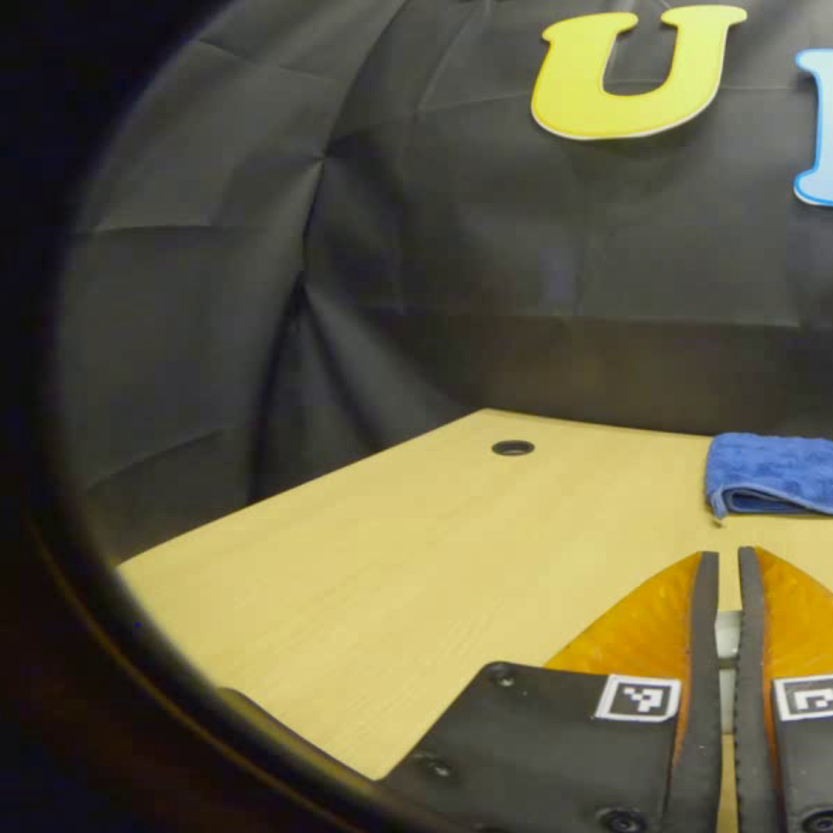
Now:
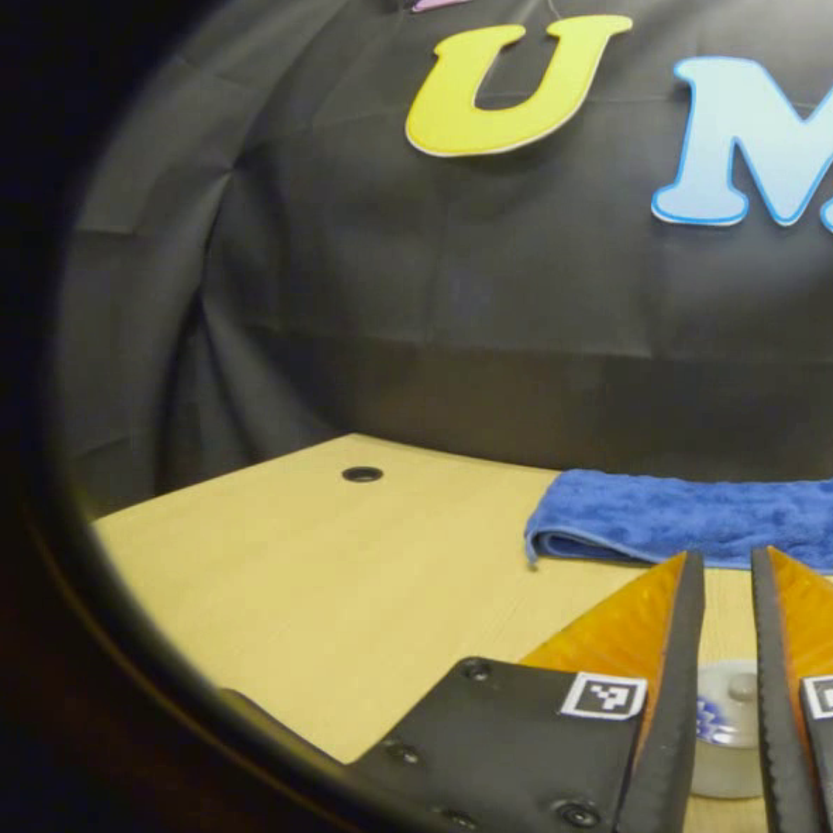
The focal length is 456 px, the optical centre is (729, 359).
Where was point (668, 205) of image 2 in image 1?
[810, 188]
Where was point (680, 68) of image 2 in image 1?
[800, 58]
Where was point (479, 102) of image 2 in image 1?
[609, 87]
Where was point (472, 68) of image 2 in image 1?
[591, 54]
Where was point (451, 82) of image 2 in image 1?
[571, 68]
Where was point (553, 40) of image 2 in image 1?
[670, 28]
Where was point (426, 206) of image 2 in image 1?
[564, 187]
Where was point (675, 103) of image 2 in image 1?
[801, 92]
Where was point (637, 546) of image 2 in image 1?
[812, 498]
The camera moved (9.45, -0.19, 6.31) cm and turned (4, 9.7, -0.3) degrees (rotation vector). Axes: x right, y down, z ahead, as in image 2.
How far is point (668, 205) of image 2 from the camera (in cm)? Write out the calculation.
In image 1: (810, 188)
Lens distortion: too large to triangulate
Estimated depth ≈ 59.2 cm
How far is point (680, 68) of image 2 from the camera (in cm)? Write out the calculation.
In image 1: (800, 58)
Lens distortion: too large to triangulate
Estimated depth ≈ 58.2 cm
